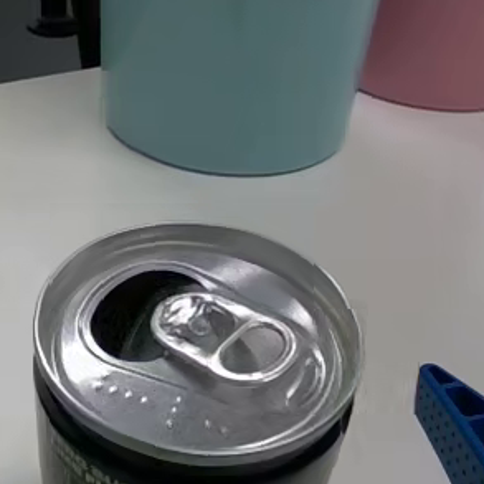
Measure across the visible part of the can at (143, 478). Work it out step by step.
Actual span ≈ 4.6 cm
Endpoints: (43, 478), (327, 478)
Apparent span = 327 − 43 = 284 px
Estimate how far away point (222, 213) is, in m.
0.315
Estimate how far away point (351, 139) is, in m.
0.394
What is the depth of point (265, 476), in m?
0.089
